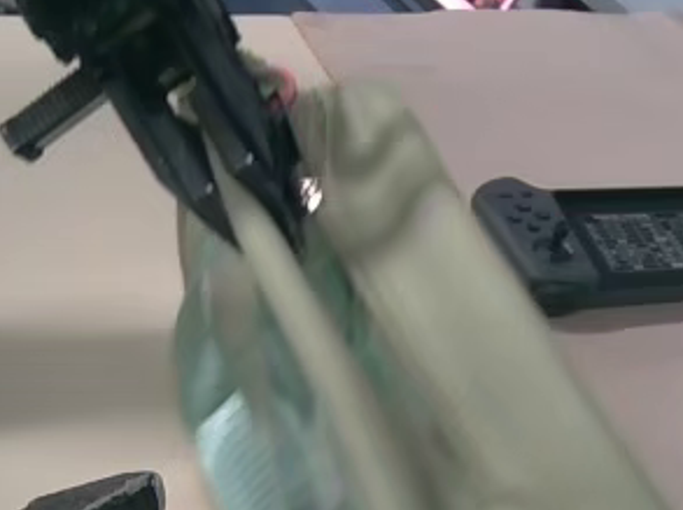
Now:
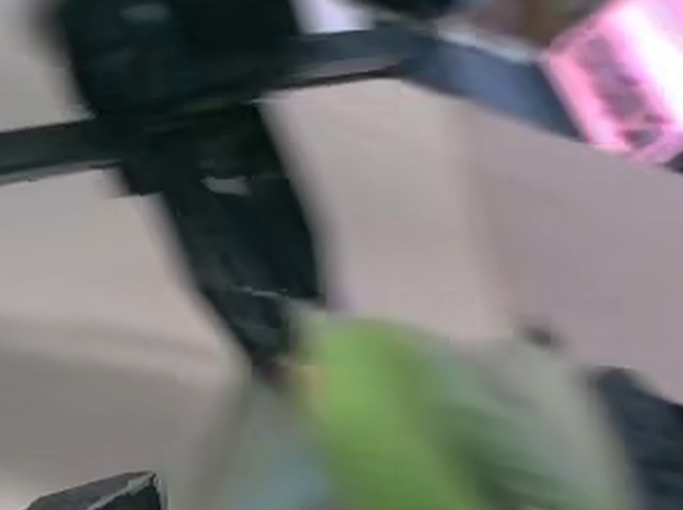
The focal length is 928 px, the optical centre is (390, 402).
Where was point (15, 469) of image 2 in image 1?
[30, 410]
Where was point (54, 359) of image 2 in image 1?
[29, 324]
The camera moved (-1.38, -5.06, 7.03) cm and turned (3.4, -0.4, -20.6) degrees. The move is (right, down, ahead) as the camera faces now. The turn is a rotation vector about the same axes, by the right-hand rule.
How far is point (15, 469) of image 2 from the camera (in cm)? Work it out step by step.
Match in image 1: (30, 410)
Lens distortion: small
Without the rotation = (30, 410) rotated by (-3.4, 0.4, 20.6) degrees = (48, 338)
Parallax in y = 338 - 469 = -131 px
Pixels from centre = 338 - 402 = -64 px
Depth = (focal length × move down - pixels from centre × move ahead) / parallax = (928 × (-5.06) - (-64) × 7.03) / (-131) = (-4695.68 - (-449.92)) / (-131) = -4245.76 / (-131) = 32.4 cm
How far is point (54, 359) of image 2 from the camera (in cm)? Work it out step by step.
Match in image 1: (29, 324)
Lens distortion: small
Without the rotation = (29, 324) rotated by (-3.4, 0.4, 20.6) degrees = (79, 259)
Parallax in y = 259 - 359 = -100 px
Pixels from centre = 259 - 402 = -143 px
Depth = (focal length × move down - pixels from centre × move ahead) / parallax = (928 × (-5.06) - (-143) × 7.03) / (-100) = (-4695.68 - (-1005.29)) / (-100) = -3690.39 / (-100) = 36.9 cm
